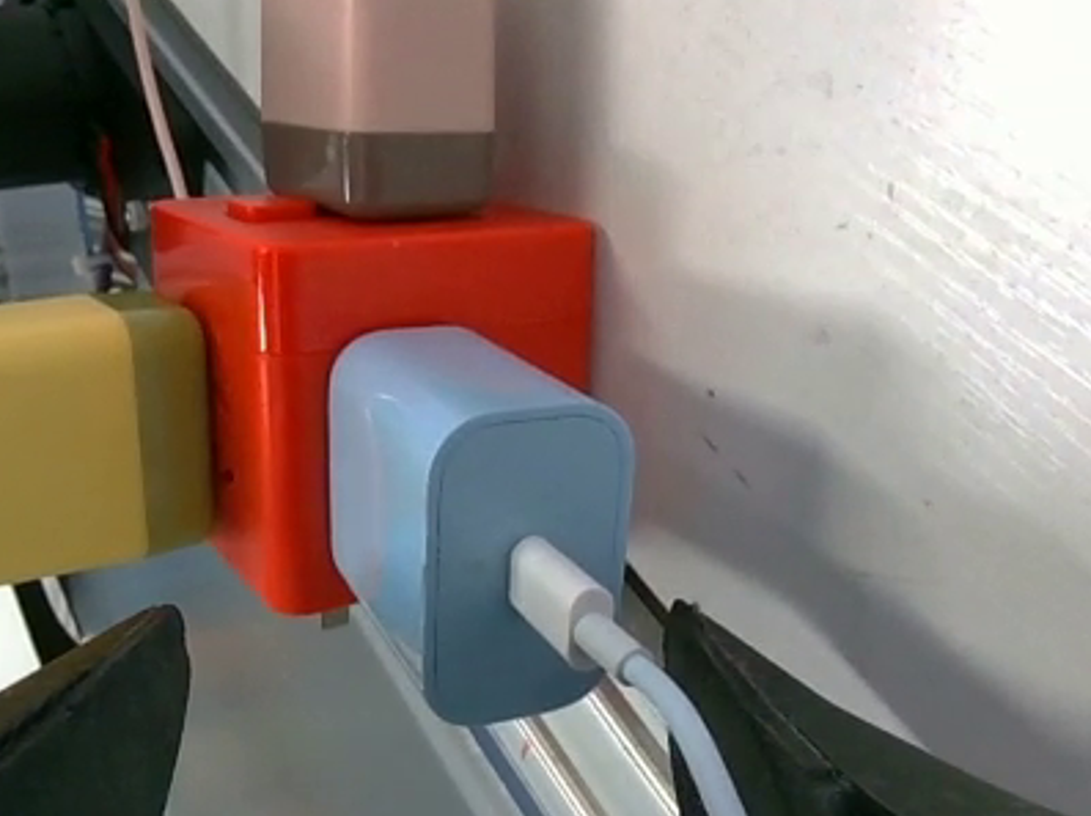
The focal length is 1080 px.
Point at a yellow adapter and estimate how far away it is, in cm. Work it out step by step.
Pixel: (48, 418)
Edge pixels: (35, 301), (73, 570)
Apparent span = sqrt((73 - 35)**2 + (570 - 301)**2) = 272 px
Actual span ~ 4.3 cm
Distance = focal length * actual span / apparent span = 1080 * 4.3 / 272 = 17.1 cm
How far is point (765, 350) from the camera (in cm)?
15.3
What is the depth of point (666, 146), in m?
0.160
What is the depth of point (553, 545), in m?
0.135
